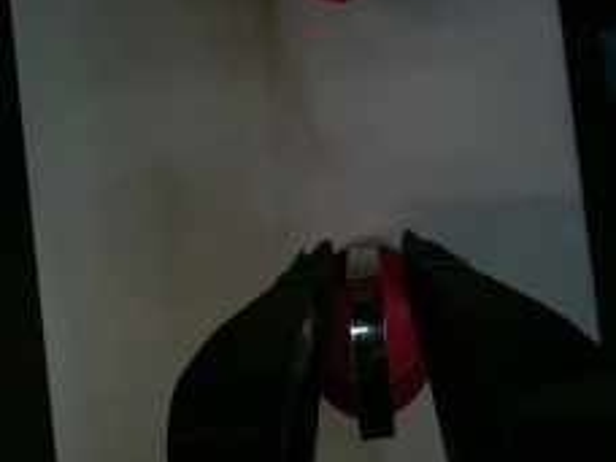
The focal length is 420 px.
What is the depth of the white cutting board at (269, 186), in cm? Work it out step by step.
Real span ≈ 23.7 cm
Edge pixels: (34, 210), (575, 155)
Span in the image = sqrt((575 - 34)^2 + (210 - 155)^2) = 544 px
Distance from the camera = focal length * real span / span in the image = 420 * 23.7 / 544 = 18.3 cm
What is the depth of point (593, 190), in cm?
17.8
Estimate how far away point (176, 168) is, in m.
0.184
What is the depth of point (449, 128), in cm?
18.0
